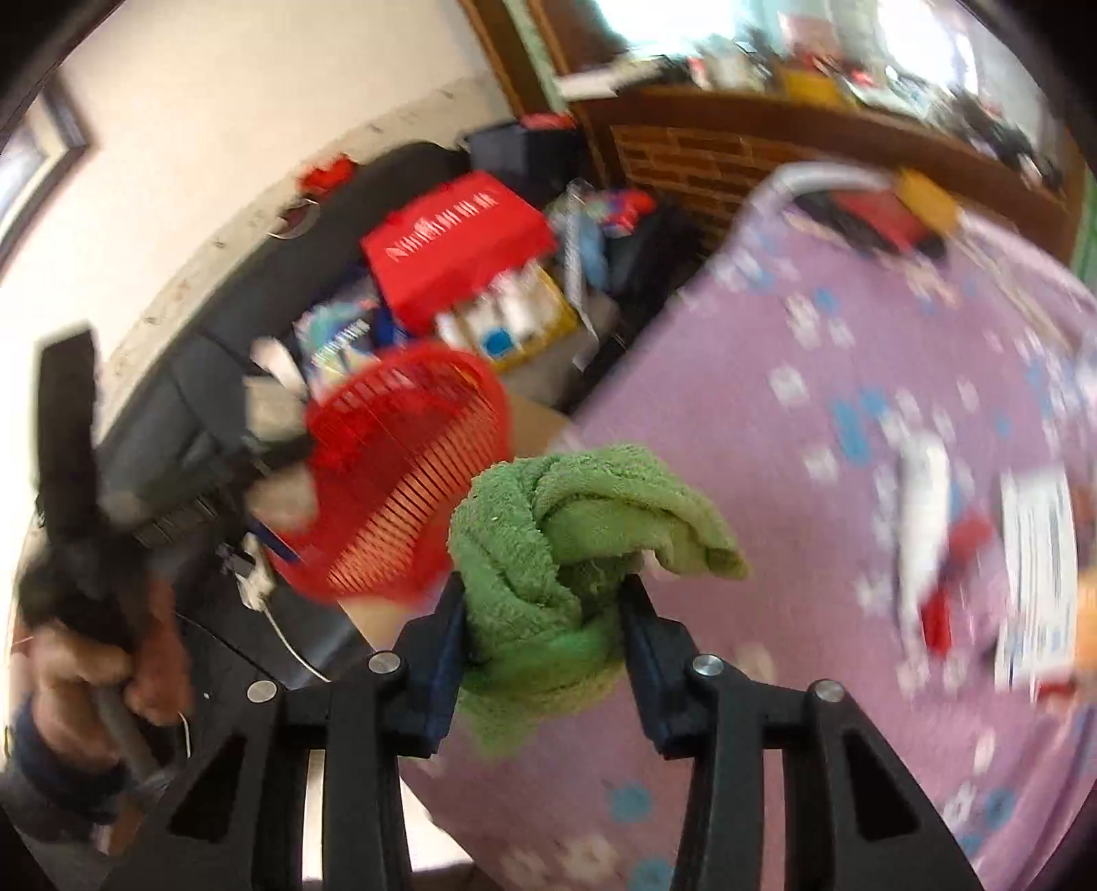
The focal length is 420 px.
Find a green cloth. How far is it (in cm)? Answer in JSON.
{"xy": [570, 521], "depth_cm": 10.7}
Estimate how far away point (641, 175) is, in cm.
88.1
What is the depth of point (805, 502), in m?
0.191
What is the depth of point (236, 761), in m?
0.045
